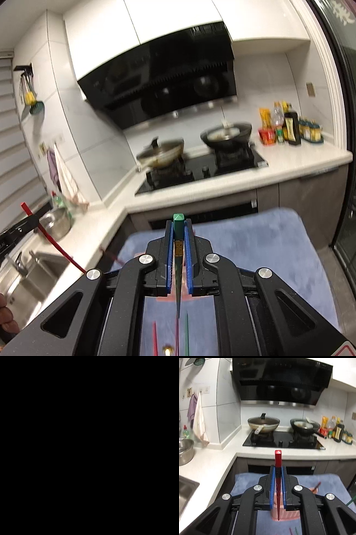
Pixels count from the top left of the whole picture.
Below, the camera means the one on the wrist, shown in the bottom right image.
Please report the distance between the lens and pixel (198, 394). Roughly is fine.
Somewhere near 0.61 meters.

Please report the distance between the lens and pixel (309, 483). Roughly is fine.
Somewhere near 0.58 meters.

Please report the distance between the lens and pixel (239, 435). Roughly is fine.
Somewhere near 1.12 meters.

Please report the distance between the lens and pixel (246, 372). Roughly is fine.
Somewhere near 0.73 meters.

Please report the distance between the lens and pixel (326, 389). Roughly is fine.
Somewhere near 1.02 meters.

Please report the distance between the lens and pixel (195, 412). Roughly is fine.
Somewhere near 0.63 meters.

